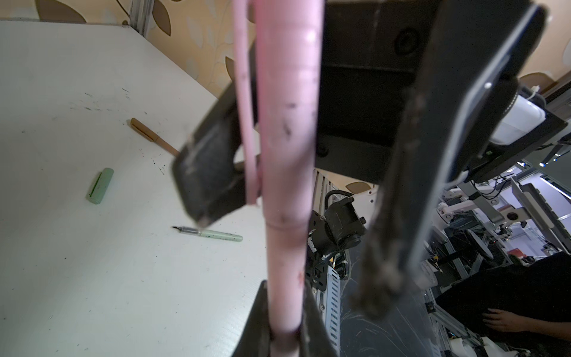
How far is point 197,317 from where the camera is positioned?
0.914 ft

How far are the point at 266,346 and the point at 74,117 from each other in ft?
1.551

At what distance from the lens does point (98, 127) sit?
0.354 metres

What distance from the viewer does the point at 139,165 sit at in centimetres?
35.7

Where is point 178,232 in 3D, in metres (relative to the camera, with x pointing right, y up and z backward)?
(-0.177, -0.084, -0.331)

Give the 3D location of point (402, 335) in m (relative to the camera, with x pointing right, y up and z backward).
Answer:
(0.294, -0.370, -0.498)

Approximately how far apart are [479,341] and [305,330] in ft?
3.306

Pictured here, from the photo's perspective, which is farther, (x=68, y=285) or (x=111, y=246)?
(x=111, y=246)

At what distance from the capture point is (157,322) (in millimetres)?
252

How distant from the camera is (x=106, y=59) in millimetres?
458

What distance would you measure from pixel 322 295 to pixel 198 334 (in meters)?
0.255

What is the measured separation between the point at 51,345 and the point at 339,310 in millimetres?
434

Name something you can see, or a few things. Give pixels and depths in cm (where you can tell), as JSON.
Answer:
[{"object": "brown cap", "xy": [142, 128], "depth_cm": 39.5}, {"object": "brown pen", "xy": [165, 145], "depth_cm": 40.7}, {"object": "green cap", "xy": [100, 185], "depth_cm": 29.5}, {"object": "pink cap", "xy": [287, 108]}, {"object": "pink pen", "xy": [284, 265]}]

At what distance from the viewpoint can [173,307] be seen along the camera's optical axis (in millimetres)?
270

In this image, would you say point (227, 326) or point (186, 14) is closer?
point (227, 326)

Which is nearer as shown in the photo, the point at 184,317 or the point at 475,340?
the point at 184,317

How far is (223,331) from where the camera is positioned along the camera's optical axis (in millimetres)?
288

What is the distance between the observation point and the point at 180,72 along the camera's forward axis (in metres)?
0.604
